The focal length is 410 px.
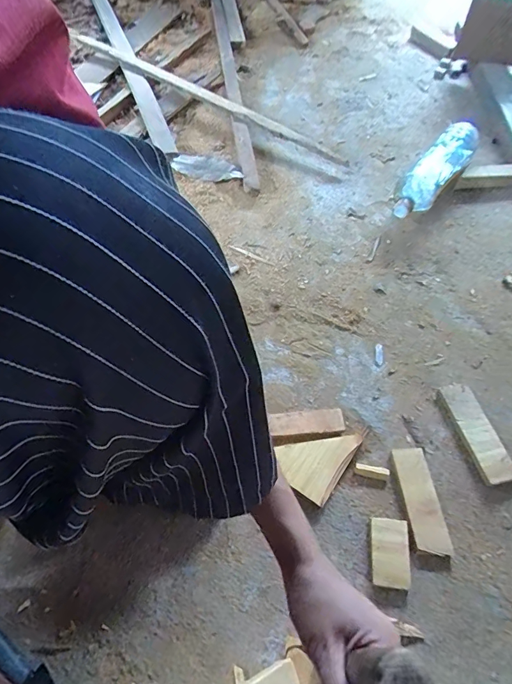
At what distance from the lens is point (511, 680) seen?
16.33 inches

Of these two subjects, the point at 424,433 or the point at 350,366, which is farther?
the point at 350,366

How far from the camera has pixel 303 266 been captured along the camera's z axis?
764 mm

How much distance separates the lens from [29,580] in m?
0.456

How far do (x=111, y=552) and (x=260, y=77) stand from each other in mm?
1237

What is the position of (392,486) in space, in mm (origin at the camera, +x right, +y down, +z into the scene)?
(171, 180, 514)

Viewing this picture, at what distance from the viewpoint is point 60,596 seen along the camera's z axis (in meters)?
0.449

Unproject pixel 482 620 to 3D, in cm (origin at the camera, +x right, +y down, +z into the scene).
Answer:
(24.4, 30.0, 44.4)

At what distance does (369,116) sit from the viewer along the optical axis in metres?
1.115

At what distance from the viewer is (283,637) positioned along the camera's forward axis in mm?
427

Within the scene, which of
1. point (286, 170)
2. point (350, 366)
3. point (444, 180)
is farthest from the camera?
point (286, 170)

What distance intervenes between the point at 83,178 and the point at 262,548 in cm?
45.6

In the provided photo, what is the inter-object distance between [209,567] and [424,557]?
246 mm

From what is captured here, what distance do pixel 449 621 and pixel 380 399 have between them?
0.263 m

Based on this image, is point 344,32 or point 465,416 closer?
point 465,416

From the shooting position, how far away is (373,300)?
2.296 feet

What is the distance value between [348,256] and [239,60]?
82.8 centimetres

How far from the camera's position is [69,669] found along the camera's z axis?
41.2cm

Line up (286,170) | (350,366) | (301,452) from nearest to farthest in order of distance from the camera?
(301,452) → (350,366) → (286,170)

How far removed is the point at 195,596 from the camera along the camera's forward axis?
453 mm

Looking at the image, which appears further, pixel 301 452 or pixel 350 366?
pixel 350 366

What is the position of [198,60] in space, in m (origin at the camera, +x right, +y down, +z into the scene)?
(-0.170, -0.826, 1.209)

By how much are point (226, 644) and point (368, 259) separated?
614mm
